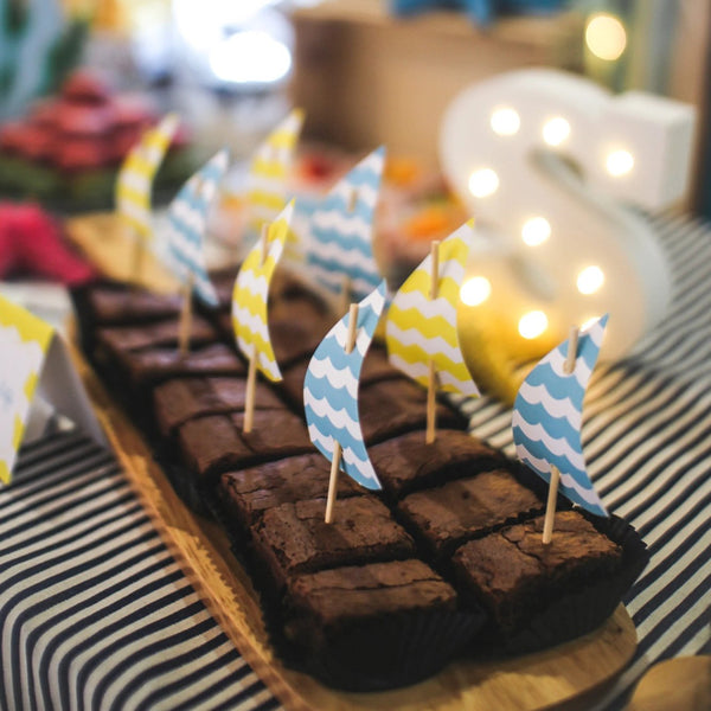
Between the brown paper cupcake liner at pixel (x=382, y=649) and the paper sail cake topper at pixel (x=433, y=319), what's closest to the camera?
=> The brown paper cupcake liner is the nearer one.
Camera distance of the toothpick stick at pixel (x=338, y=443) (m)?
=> Its depth is about 0.420 m.
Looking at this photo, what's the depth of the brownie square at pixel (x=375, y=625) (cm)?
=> The camera is 38.2 cm from the brownie square at pixel (x=375, y=625).
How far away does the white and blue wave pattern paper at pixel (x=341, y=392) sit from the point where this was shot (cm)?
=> I'd estimate 41.2 cm.
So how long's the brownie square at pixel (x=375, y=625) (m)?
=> 0.055 m or so.
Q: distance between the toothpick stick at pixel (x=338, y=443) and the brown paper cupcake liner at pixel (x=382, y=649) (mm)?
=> About 68 mm, straight-line.
